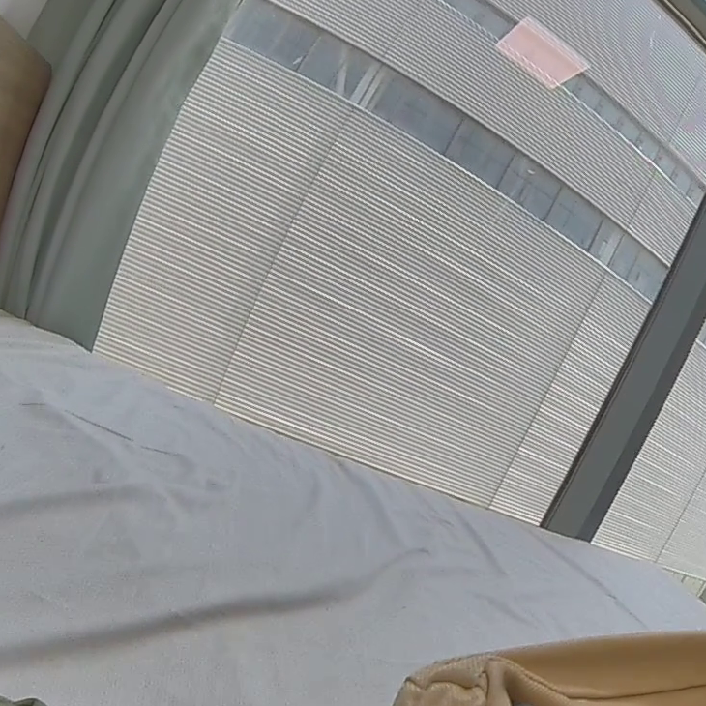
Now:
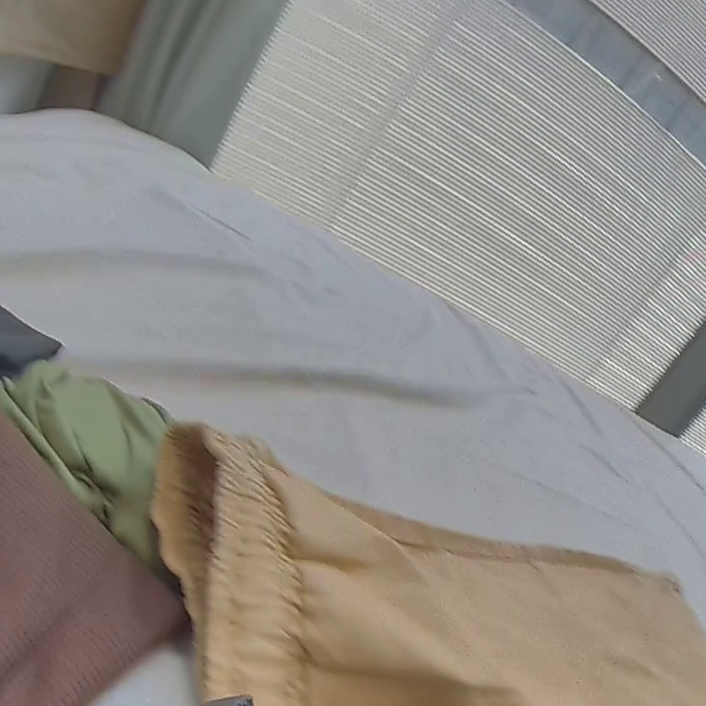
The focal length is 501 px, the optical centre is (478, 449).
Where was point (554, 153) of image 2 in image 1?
[430, 273]
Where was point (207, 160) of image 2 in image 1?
[91, 328]
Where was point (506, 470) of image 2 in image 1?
[404, 646]
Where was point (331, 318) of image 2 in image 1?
[217, 515]
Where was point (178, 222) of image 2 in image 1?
[58, 434]
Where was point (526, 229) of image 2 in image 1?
[414, 351]
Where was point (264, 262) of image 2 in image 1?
[148, 460]
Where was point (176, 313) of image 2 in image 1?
[59, 563]
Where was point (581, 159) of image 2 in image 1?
[457, 274]
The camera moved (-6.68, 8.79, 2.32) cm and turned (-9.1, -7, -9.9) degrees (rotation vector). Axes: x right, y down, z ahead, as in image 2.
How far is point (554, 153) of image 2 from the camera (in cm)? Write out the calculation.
Match in image 1: (430, 273)
Lens distortion: too large to triangulate
Estimated depth ≈ 105.7 cm
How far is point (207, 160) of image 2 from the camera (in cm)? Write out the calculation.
Match in image 1: (91, 328)
Lens distortion: too large to triangulate
Estimated depth ≈ 83.2 cm
